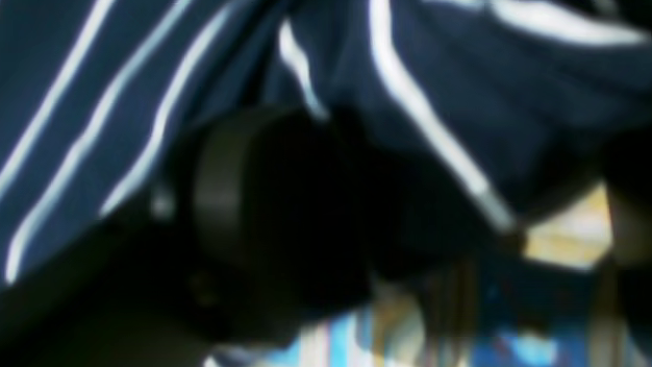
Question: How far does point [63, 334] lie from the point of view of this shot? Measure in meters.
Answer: 0.070

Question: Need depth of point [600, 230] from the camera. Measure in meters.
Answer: 0.104

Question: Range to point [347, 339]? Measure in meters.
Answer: 0.137

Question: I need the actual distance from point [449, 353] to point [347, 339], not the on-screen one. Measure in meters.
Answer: 0.026

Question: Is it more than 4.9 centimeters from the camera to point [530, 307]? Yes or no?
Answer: Yes.

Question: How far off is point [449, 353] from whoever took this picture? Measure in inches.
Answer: 4.8

